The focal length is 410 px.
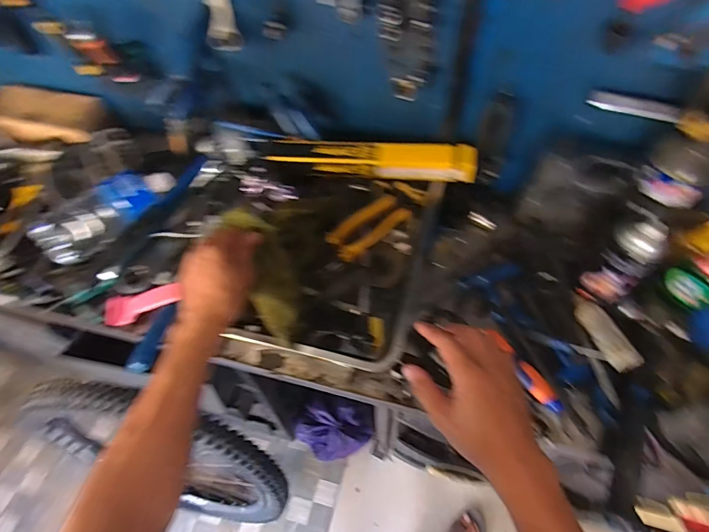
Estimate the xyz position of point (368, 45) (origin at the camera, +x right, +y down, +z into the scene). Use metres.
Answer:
(0.022, -0.325, 0.605)

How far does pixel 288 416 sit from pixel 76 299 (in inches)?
28.14

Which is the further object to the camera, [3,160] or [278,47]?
[3,160]

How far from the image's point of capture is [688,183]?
51.5cm

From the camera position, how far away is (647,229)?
52.4 cm

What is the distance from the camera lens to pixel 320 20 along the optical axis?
594mm

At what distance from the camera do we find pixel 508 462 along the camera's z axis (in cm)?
34.8

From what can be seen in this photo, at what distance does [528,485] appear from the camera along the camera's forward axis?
0.339 m

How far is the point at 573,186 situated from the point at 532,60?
19.9cm

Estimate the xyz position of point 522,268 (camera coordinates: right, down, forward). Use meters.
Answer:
(0.288, 0.004, 0.685)

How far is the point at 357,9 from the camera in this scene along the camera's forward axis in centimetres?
51.3

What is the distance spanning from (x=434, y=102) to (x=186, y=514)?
1.334 metres

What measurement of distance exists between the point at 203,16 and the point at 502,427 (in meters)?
0.567

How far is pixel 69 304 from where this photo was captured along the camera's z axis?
2.260 feet

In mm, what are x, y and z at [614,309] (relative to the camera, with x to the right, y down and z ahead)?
(408, 69, 622)

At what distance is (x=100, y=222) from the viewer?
2.263ft

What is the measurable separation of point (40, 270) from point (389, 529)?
44.50 inches

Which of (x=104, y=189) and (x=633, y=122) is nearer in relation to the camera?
(x=633, y=122)

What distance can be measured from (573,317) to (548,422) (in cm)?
16.9

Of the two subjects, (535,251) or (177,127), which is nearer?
(535,251)

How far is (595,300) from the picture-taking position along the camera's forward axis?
2.091ft

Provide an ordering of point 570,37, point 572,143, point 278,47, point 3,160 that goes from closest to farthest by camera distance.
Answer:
point 570,37
point 572,143
point 278,47
point 3,160

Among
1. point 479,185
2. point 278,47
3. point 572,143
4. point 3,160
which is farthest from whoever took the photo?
point 3,160
